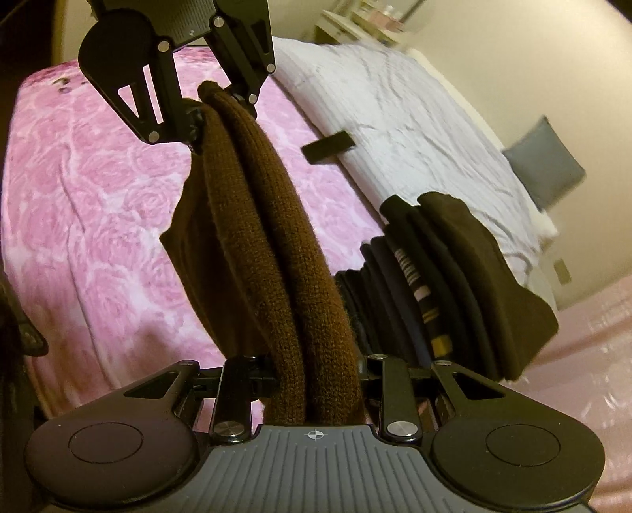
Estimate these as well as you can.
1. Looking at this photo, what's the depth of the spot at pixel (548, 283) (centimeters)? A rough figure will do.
About 147 centimeters.
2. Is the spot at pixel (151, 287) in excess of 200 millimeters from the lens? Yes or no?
Yes.
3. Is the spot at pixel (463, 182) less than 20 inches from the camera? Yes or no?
No.
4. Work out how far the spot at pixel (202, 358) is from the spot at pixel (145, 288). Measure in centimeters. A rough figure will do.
About 18 centimeters.
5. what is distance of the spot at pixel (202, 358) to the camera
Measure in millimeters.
About 503 millimeters.
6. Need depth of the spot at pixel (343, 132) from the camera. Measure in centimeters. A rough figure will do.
About 89 centimeters.
